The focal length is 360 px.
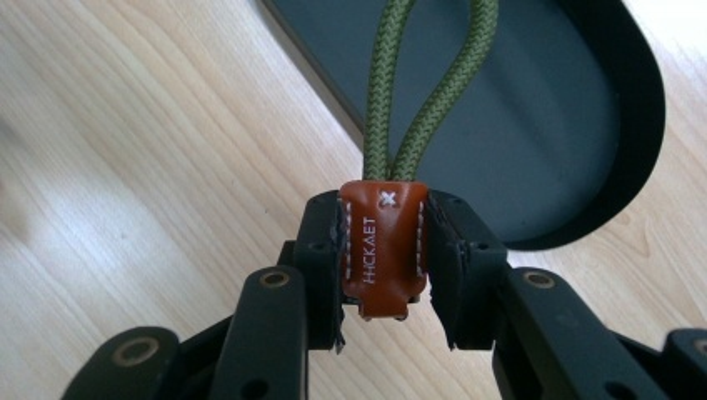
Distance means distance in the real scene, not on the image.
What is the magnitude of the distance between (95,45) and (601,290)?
13.55 inches

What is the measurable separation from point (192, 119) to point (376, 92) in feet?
0.524

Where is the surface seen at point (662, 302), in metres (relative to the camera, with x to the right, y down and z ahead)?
(0.200, 0.067, 0.232)

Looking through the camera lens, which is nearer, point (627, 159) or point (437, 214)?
point (437, 214)

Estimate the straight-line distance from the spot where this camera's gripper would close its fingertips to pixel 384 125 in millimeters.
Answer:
32

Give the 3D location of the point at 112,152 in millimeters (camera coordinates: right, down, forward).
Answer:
(-141, -28, 212)

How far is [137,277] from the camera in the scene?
0.698 ft

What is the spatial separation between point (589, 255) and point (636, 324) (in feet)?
0.179

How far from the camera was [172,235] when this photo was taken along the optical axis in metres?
0.214

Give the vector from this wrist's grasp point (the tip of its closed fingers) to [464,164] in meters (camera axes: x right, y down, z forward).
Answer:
(0.059, -0.028, 0.109)

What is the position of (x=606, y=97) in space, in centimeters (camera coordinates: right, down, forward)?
(16.0, -6.4, 22.7)

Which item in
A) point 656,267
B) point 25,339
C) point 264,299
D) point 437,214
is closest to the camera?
point 264,299

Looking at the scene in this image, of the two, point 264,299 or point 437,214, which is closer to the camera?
point 264,299

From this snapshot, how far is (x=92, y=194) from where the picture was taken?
211 millimetres

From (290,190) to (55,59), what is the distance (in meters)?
0.157

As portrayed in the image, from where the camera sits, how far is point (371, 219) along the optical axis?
93mm

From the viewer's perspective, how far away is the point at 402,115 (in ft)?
0.727

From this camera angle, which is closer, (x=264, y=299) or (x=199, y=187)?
(x=264, y=299)

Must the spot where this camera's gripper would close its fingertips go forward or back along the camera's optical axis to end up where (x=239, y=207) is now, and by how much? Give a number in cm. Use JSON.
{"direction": "forward", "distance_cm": 10.4}

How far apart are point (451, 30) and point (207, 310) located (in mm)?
225

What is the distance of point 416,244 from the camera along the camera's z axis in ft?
0.313

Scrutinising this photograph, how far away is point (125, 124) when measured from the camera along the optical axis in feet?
0.696

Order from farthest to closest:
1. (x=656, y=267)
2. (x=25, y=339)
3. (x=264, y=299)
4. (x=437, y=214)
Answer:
(x=656, y=267), (x=25, y=339), (x=437, y=214), (x=264, y=299)

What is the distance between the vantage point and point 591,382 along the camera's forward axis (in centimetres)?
4.8

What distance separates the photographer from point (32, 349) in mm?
209

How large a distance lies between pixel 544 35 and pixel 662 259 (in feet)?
0.533

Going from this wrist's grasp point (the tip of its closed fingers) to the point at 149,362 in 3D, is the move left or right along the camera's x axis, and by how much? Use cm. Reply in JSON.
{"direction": "left", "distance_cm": 3.9}
